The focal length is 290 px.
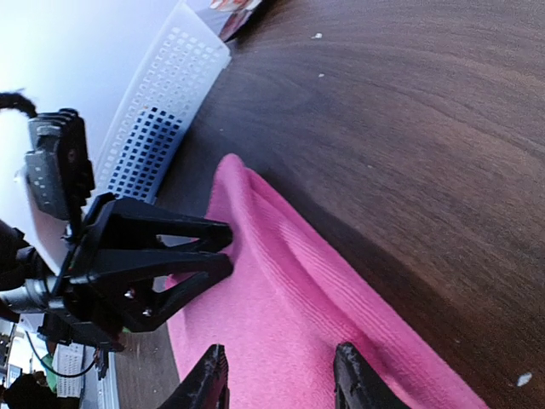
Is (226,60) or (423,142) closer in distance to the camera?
(423,142)

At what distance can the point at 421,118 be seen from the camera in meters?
0.11

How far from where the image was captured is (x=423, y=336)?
0.275 feet

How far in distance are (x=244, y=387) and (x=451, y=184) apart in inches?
5.20

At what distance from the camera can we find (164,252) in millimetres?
151

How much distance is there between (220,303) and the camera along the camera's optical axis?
0.17 meters

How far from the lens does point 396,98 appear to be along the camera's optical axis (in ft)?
0.42

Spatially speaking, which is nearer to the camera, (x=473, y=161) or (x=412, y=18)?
(x=473, y=161)

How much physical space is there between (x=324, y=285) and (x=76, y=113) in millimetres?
149

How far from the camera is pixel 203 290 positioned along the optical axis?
169 mm

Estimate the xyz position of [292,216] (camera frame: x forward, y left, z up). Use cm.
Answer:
(15.0, -0.8, -0.7)

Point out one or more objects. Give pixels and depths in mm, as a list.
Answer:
- cloth (281, 314): 126 mm

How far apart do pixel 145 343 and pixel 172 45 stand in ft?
1.19

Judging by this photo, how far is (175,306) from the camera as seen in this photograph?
16.7cm

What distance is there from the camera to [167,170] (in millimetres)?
427

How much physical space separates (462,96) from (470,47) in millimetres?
30

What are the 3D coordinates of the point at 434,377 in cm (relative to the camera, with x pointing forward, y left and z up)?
(6.7, -4.7, -5.2)
